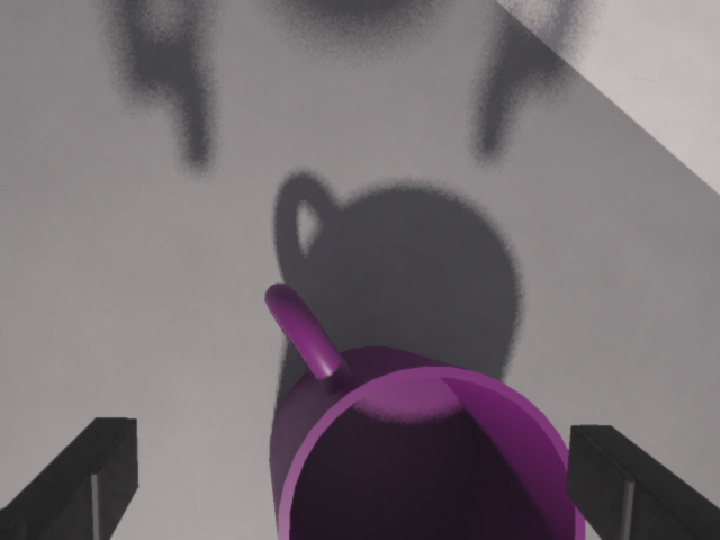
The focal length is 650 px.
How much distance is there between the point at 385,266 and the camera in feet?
0.892

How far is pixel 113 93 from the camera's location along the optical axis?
0.844 feet

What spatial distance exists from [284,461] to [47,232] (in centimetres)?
13.7

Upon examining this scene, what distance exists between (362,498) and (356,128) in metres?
0.151

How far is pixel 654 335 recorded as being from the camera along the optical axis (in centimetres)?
29.0

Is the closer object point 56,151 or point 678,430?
point 56,151

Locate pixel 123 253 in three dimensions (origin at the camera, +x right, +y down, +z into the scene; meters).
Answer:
(-0.095, -0.007, 0.255)

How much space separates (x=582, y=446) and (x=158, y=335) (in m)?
0.173

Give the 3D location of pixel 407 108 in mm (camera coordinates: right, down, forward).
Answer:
(20, -68, 277)

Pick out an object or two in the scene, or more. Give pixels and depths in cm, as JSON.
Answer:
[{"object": "mug", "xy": [408, 448], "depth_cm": 26.6}]

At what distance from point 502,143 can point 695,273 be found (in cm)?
10.2

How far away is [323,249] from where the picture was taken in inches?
10.55

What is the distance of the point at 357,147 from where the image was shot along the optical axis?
273 mm

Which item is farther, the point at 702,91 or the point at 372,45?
the point at 702,91

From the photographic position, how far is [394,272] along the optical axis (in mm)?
272

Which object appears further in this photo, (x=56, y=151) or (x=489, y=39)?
(x=489, y=39)

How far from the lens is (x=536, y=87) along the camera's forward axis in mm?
287

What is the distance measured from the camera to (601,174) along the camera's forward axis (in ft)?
0.951
